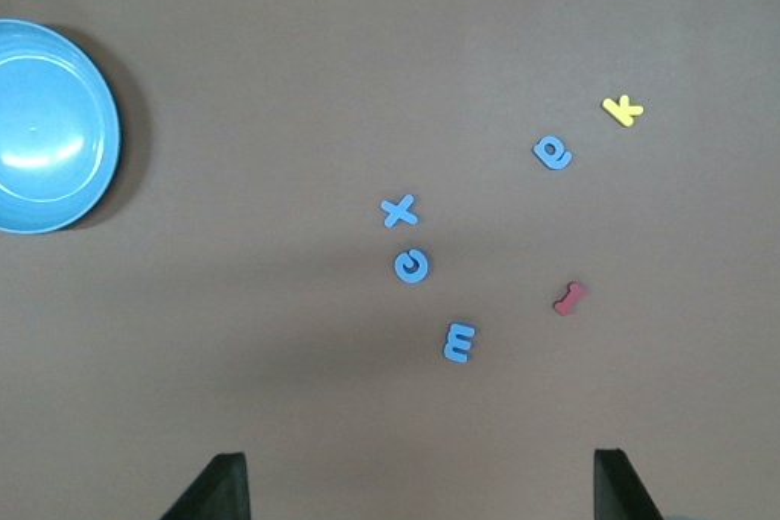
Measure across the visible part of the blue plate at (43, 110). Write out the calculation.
Actual span ≈ 18.9 cm
Edge pixels: (45, 28), (45, 231)
Span in pixels = 231 − 28 = 203 px
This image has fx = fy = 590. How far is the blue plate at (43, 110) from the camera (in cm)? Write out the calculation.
Distance from the camera = focal length × actual span / span in pixels = 590 × 18.9 / 203 = 54.9 cm
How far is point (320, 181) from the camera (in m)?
0.57
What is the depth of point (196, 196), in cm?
57.3
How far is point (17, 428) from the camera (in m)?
0.62
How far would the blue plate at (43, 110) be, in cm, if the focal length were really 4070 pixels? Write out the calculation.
Distance from the camera = focal length × actual span / span in pixels = 4070 × 18.9 / 203 = 378.9 cm
